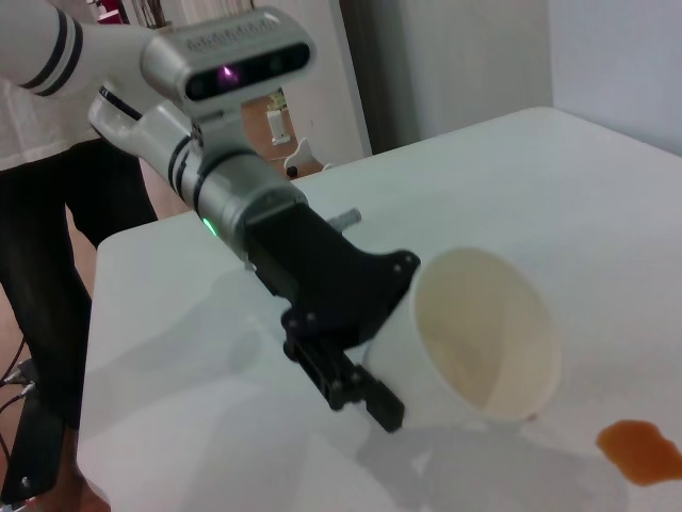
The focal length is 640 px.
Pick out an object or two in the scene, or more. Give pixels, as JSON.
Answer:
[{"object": "cup", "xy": [484, 338]}]

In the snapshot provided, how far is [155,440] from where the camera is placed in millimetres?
451

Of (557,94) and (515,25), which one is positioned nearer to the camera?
(557,94)

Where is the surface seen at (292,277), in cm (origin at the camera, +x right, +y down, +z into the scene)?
(-2.9, 1.0, 34.0)

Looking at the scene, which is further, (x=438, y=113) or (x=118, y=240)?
(x=438, y=113)

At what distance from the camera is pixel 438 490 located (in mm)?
371

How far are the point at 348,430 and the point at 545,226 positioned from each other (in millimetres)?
302

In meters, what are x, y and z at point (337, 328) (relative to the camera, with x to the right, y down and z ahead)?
(-0.005, 0.034, 0.314)

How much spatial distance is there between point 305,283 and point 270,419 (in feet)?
0.501

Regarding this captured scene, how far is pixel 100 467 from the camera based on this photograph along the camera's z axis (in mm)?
437

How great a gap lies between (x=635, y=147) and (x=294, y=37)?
0.505m

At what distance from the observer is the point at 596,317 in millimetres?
483

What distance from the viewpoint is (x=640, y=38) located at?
27.70 inches

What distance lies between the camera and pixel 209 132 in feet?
1.275

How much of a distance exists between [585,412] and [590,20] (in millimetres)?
543

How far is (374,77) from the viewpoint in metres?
2.042

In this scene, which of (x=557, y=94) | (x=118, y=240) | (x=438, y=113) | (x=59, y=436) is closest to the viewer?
(x=118, y=240)

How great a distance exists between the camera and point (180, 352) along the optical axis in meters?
0.539
